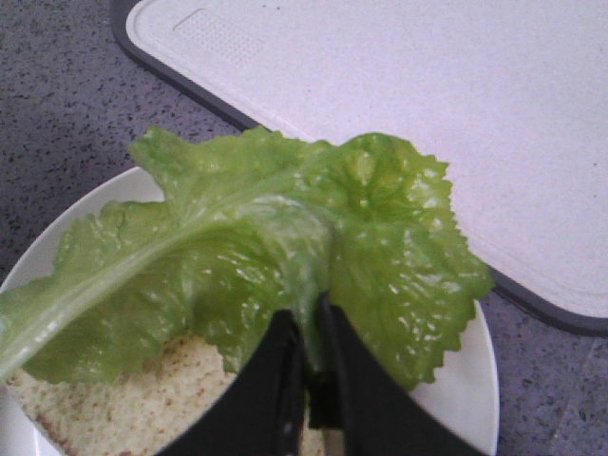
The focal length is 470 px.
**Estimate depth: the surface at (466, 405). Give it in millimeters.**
164 millimeters

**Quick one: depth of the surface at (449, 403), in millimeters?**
167 millimeters

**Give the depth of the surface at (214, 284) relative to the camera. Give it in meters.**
0.141 meters

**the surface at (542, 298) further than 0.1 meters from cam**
yes

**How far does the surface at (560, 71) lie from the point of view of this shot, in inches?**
10.3 inches

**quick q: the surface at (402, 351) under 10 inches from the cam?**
yes

